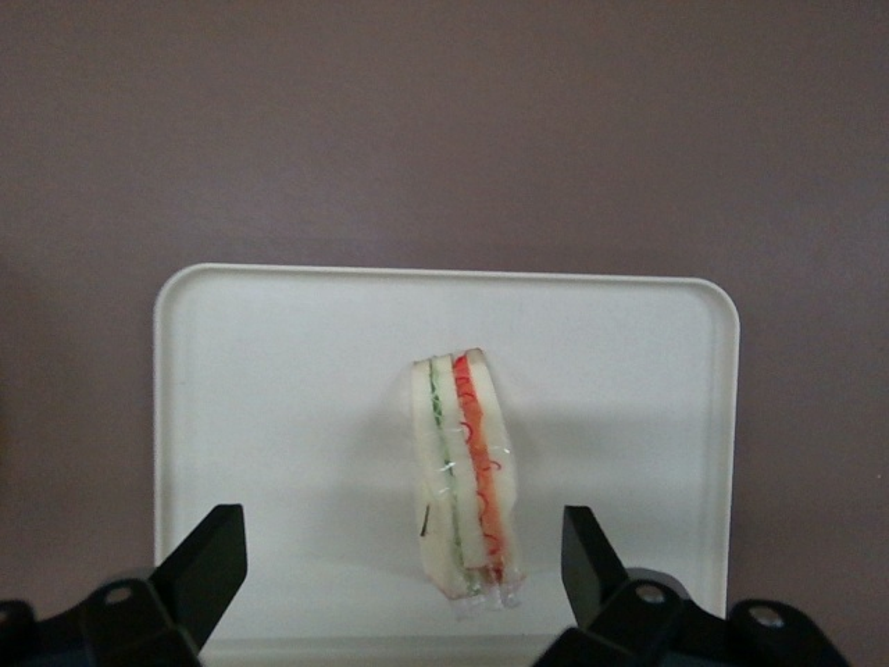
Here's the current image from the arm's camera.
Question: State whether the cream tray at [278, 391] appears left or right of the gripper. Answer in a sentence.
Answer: To bring the tool in line with the cream tray at [278, 391], nudge it left.

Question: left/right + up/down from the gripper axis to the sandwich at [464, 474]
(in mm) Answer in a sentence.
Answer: The gripper should go 22 millimeters to the right and 47 millimeters down.

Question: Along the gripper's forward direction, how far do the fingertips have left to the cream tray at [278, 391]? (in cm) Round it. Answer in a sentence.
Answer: For the fingertips to be even with the cream tray at [278, 391], the arm must advance 19 centimeters.

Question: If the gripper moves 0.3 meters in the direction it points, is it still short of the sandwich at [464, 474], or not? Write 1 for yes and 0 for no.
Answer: 0

